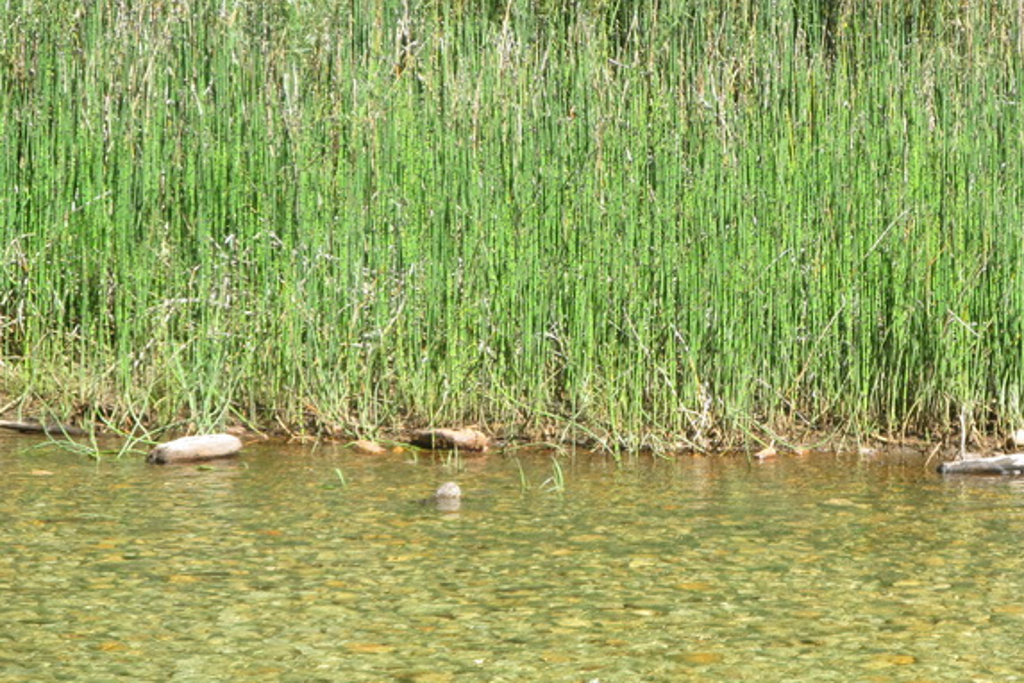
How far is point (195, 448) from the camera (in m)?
9.07
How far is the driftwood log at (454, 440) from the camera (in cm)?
938.3
